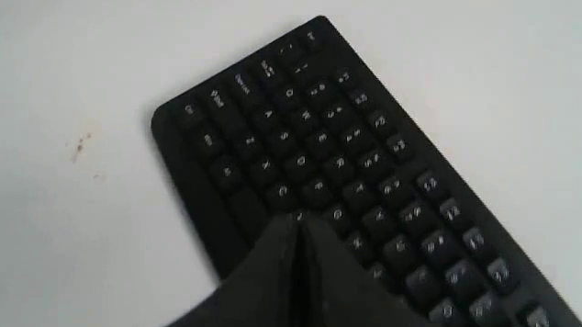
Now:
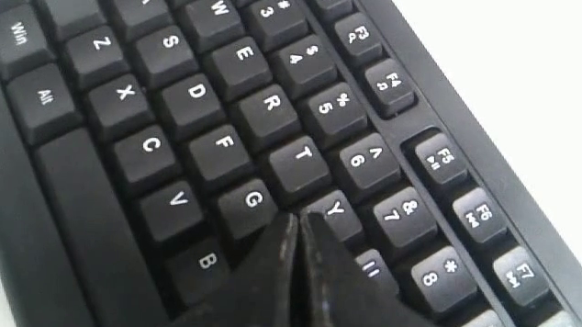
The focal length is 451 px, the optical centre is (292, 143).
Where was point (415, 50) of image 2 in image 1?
[412, 126]
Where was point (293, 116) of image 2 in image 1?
[351, 168]
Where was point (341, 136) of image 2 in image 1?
[378, 177]
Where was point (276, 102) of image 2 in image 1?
[342, 162]
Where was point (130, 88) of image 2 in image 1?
[268, 162]
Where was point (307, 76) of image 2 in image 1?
[356, 147]
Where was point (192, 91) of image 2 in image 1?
[299, 161]
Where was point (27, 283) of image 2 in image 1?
[234, 262]
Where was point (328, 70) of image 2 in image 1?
[366, 143]
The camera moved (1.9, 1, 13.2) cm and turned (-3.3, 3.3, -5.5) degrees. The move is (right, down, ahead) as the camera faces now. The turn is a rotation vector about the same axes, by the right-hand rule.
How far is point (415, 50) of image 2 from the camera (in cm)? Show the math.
In image 1: (412, 126)
Lens distortion: small
Corrected for the turn = (412, 126) rotated by (3.3, -3.3, 5.5) degrees = (387, 111)
Shift in y = 111 - 50 = 61 px
Pixels from centre = 111 - 143 = -32 px
Depth = (focal length * move down - pixels from centre * move ahead) / shift = (451 * 1 - (-32) * 13.2) / 61 = (451 - (-422.4)) / 61 = 873.4 / 61 = 14.3 cm
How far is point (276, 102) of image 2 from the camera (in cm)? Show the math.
In image 1: (342, 162)
Lens distortion: small
Corrected for the turn = (342, 162) rotated by (3.3, -3.3, 5.5) degrees = (315, 139)
Shift in x = 315 - 276 = 39 px
Pixels from centre = 315 - 292 = 23 px
Depth = (focal length * move right - pixels from centre * move ahead) / shift = (451 * 1.9 - 23 * 13.2) / 39 = (856.9 - 303.6) / 39 = 553.3 / 39 = 14.2 cm
